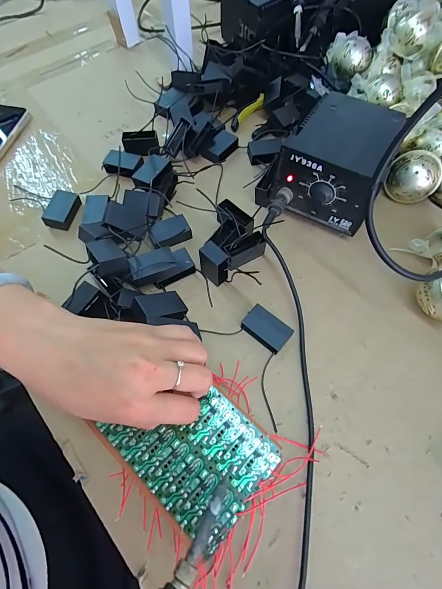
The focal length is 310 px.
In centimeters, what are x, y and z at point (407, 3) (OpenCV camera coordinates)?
(29.4, -45.9, 48.2)

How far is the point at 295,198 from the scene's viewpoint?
37.1 cm

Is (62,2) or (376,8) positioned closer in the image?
(376,8)

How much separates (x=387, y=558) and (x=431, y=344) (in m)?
0.197

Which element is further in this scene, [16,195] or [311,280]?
[16,195]

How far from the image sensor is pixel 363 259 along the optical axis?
0.370 meters

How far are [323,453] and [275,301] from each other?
15.6 centimetres

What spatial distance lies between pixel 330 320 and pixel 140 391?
0.738 feet

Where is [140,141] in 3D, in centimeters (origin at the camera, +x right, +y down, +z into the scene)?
(-11.3, -21.4, 42.8)

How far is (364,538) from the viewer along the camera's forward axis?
249 mm

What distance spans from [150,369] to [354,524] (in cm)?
21.9

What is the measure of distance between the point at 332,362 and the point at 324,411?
4.9 centimetres

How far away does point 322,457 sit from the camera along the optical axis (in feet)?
0.910

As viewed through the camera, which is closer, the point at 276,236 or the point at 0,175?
the point at 276,236

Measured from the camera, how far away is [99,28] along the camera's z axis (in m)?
0.596

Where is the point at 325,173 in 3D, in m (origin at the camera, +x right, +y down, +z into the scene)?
(0.112, -0.130, 0.328)

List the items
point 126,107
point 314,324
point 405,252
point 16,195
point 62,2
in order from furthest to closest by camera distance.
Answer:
point 62,2 > point 126,107 > point 16,195 > point 405,252 > point 314,324

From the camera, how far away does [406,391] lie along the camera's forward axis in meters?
0.302

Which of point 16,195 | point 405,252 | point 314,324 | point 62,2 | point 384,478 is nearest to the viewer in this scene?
point 384,478

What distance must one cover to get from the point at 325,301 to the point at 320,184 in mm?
131

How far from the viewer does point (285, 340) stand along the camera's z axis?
31.5 cm

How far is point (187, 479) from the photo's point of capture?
0.239 m

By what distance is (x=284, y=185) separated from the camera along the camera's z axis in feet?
1.191
